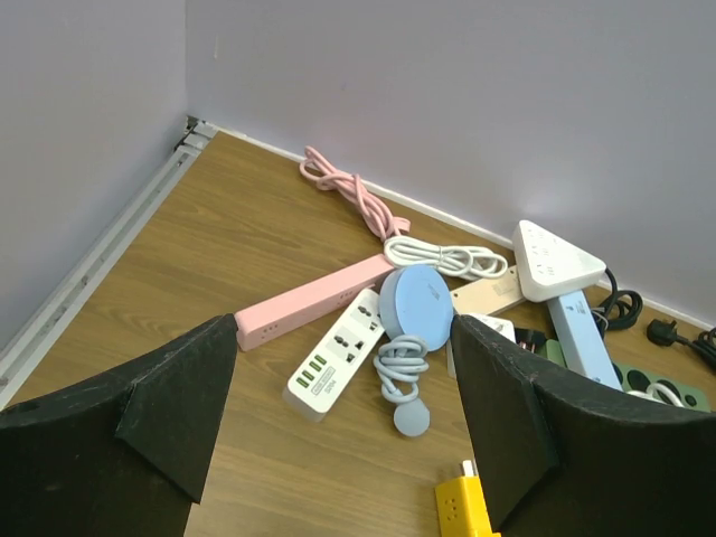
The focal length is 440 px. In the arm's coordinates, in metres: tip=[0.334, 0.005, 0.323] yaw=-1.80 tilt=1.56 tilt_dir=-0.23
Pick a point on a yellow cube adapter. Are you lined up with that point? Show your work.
Yellow cube adapter: at (463, 517)
Going straight down, the gripper lands at: (247, 504)
Offset right in the picture ≈ 0.184 m
Offset up in the picture ≈ -0.009 m
Picture right, in the arm's axes = (cos(yaw), sin(yaw)) = (cos(-1.80), sin(-1.80)) = (-0.227, -0.974)
Picture up, in the arm's axes = (-sin(yaw), cos(yaw)) = (0.974, -0.227)
Move = offset right · picture right + offset up · picture up = 0.184 · (-0.227, -0.974) + (-0.009) · (0.974, -0.227) = (-0.051, -0.177) m
Goal = tip + move = (0.334, 0.005) + (-0.051, -0.177) = (0.283, -0.172) m
Distance to move = √((-0.051)² + (-0.177)²) = 0.184 m
Lined up (within 0.02 m)? 0.184 ≥ 0.02, so no
